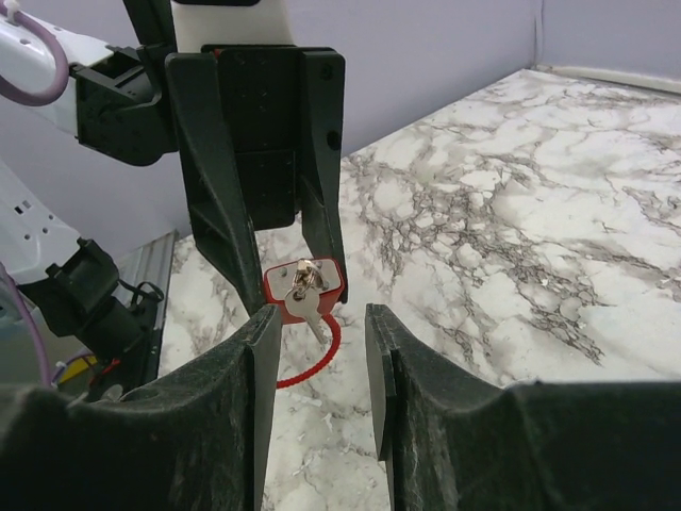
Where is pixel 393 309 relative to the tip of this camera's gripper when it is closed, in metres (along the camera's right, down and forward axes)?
(0.057, 0.033, 0.267)

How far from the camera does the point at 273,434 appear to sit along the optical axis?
355 mm

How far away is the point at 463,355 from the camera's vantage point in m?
0.345

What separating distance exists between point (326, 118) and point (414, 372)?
6.20 inches

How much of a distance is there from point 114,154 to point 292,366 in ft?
0.785

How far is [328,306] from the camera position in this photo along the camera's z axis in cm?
18.6

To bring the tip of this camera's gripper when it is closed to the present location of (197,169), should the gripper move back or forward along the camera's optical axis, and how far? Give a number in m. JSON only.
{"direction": "forward", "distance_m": 0.043}

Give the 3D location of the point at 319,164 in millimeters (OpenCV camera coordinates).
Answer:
(-11, -46, 207)

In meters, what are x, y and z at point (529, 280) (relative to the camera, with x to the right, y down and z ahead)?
(0.169, 0.021, 0.378)

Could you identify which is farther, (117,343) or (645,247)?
(117,343)

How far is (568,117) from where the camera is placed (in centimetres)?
56.9

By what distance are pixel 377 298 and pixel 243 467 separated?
35.6 cm

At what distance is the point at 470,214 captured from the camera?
484 mm

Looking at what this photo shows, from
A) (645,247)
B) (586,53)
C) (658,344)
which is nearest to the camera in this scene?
(658,344)

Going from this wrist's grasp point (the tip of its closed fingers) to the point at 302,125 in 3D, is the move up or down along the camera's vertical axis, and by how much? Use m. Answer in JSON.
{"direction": "up", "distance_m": 0.087}

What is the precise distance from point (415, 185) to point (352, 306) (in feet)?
0.734

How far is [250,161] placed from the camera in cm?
22.7

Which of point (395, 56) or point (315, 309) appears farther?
point (395, 56)

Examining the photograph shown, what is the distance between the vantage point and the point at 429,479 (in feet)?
0.198

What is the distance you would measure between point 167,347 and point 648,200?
1.787 ft

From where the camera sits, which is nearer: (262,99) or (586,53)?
(262,99)

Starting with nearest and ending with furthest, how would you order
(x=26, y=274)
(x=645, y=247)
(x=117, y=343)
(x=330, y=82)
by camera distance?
(x=330, y=82), (x=645, y=247), (x=26, y=274), (x=117, y=343)

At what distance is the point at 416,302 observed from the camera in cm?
41.0

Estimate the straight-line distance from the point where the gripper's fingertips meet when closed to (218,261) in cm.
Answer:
9.1

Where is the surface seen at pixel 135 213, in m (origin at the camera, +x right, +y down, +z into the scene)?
(-0.369, -0.079, 0.744)

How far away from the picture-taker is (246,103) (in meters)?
0.211
